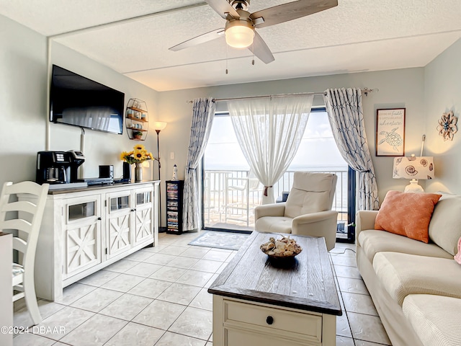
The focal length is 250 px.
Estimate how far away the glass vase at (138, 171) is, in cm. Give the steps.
Opposite edges: (138, 162), (138, 182)
Physical size ≈ 26.5 cm
Size in pixels = 182 - 162 = 20 px
Distance from the camera = focal length * physical size / size in pixels = 250 * 26.5 / 20 = 331.2 cm
